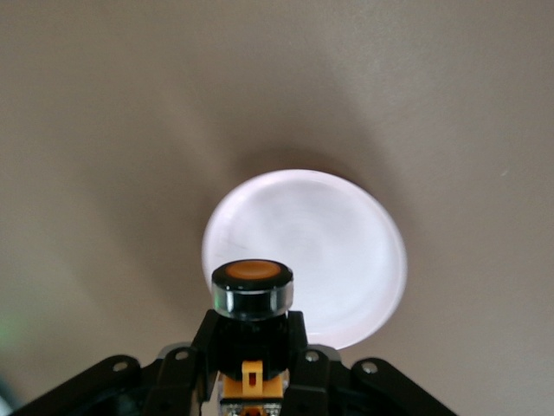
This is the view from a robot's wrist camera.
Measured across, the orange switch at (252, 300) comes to 3.4 cm.
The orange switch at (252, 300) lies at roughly 13.2 cm from the camera.
